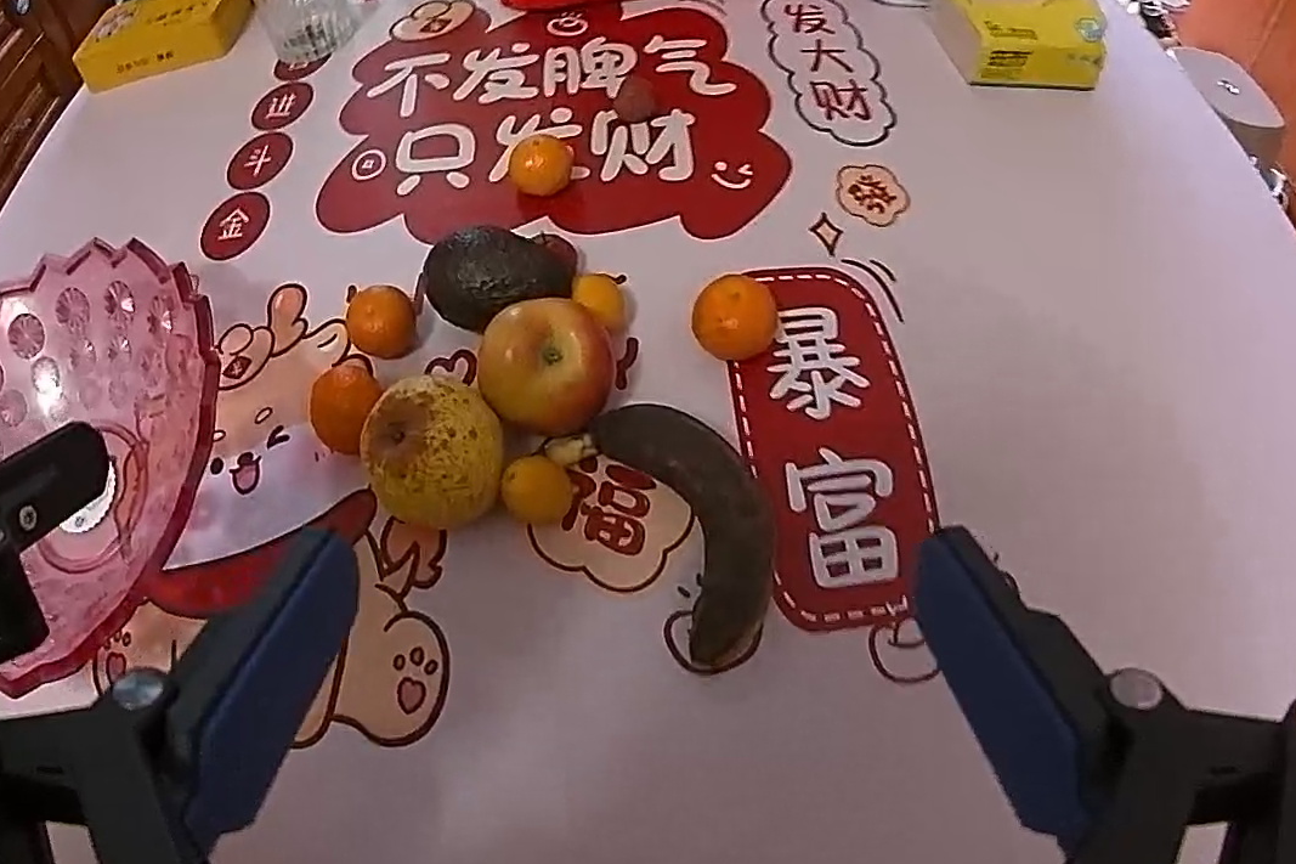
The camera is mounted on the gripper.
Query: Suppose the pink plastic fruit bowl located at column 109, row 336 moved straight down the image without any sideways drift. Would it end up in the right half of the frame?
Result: no
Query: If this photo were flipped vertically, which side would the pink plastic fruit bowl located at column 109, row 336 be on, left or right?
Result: left
